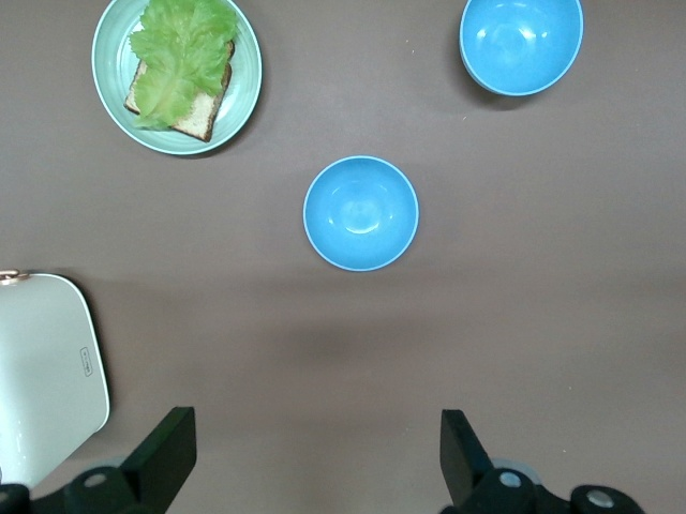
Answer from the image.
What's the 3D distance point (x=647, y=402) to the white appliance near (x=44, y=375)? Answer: About 769 millimeters.
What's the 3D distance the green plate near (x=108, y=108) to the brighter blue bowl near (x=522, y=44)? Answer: About 504 millimeters.
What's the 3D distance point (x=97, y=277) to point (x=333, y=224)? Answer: About 329 millimeters.
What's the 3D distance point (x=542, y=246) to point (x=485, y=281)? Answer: About 87 millimeters.
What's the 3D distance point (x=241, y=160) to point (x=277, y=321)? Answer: About 217 millimeters.
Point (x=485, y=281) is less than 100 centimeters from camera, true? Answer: Yes.
